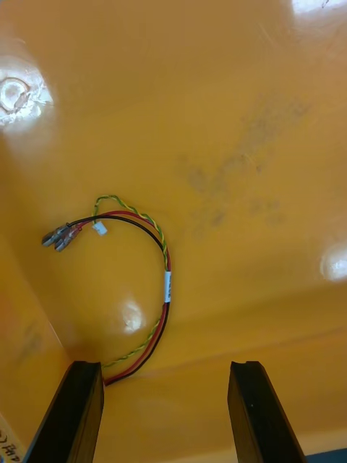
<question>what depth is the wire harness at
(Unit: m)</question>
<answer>0.179m.</answer>
